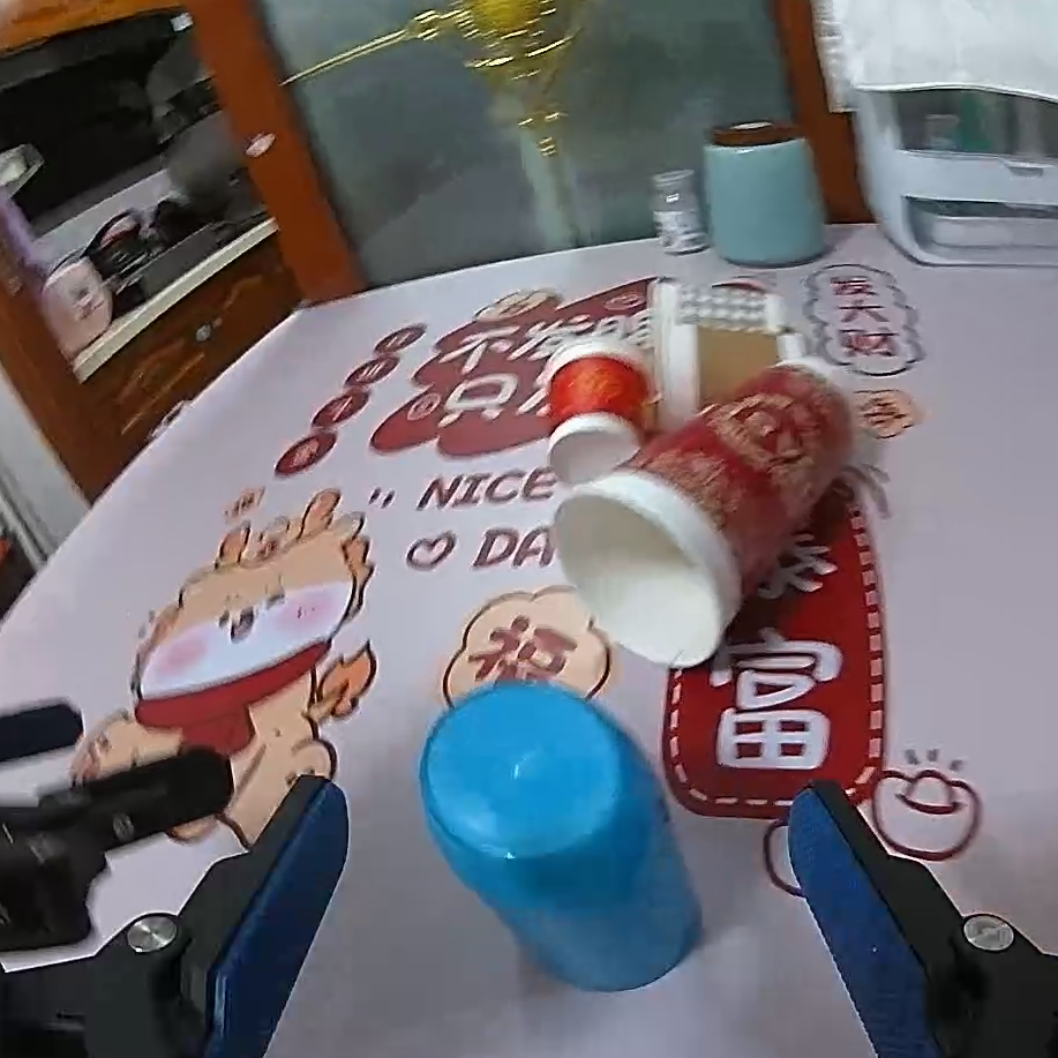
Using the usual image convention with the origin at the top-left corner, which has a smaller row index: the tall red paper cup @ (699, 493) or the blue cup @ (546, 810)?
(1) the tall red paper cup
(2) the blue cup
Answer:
(1) the tall red paper cup
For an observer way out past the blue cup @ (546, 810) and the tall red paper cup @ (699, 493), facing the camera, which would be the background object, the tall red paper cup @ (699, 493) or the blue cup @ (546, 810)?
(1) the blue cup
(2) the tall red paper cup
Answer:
(1) the blue cup
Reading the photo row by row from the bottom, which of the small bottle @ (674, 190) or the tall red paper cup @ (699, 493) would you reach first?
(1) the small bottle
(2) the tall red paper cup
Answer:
(2) the tall red paper cup
